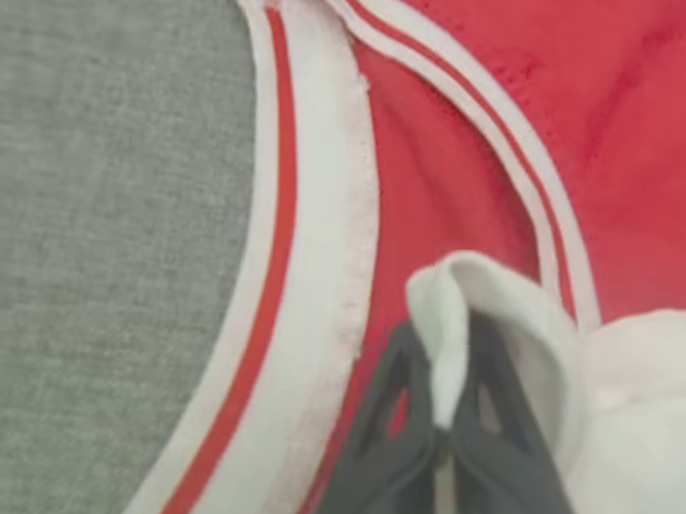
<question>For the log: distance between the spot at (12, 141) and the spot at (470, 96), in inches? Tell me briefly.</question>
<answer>3.5 inches</answer>
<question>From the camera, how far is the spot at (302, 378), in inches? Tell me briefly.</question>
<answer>It's about 5.1 inches away.</answer>
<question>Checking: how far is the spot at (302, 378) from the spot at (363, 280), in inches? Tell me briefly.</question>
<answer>0.9 inches or so.</answer>
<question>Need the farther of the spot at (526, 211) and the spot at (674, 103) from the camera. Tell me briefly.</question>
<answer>The spot at (674, 103) lies farther out.</answer>
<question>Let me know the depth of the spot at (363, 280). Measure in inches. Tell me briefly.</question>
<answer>About 5.4 inches from the camera.</answer>
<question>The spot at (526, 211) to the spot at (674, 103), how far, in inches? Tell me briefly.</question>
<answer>Straight line: 2.4 inches.</answer>
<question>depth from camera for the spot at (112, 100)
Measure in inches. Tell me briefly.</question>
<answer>Around 6.2 inches.</answer>
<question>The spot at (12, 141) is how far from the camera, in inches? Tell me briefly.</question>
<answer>The camera is 5.9 inches from the spot at (12, 141).</answer>
